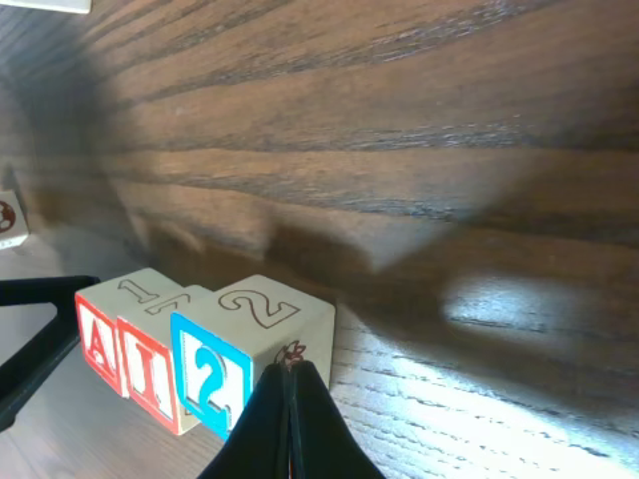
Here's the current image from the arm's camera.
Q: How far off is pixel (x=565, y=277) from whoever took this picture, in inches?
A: About 3.0 in
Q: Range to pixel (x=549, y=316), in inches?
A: About 3.2 in
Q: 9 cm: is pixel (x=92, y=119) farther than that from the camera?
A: Yes
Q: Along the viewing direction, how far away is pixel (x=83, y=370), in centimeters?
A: About 25.2 cm
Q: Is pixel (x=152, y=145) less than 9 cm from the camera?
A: No
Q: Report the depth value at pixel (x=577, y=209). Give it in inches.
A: About 2.9 in
